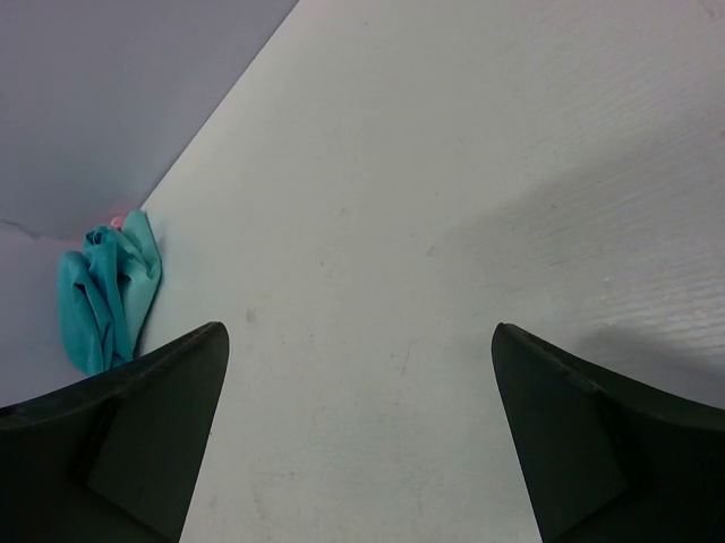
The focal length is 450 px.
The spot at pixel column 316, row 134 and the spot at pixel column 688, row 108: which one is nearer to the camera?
spot at pixel column 688, row 108
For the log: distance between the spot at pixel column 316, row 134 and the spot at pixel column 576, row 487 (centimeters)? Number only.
29.1
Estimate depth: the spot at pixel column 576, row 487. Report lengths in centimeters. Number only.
8.9
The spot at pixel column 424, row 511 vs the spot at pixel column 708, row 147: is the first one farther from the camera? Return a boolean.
True
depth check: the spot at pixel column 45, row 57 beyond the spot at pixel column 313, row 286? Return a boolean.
True
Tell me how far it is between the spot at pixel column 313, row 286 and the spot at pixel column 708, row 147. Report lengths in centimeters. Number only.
22.7
